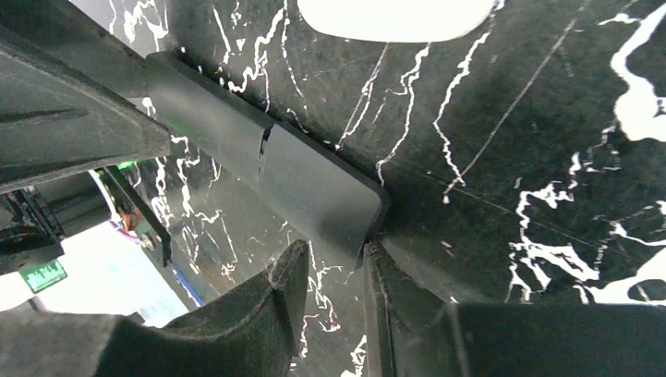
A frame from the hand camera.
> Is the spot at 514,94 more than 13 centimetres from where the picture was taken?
No
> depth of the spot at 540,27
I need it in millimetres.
Somewhere near 88 millimetres.
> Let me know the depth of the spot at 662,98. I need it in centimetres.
About 7.7 centimetres.
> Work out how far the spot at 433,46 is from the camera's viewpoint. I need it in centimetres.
That's 10.8 centimetres.
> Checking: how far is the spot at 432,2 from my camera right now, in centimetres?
Looks like 8.5 centimetres.
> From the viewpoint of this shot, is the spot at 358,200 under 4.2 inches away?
No
